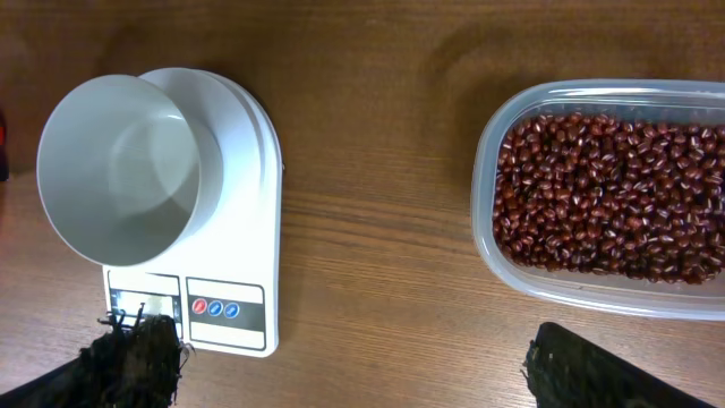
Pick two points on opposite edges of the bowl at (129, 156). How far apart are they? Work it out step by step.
Actual size ≈ 11.4 cm
Edges: (64, 240), (179, 109)
Size in pixels = sqrt((179 - 64)^2 + (240 - 109)^2) = 174 px
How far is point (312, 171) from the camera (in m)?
0.294
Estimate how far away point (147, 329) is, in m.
0.082
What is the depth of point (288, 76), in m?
0.295
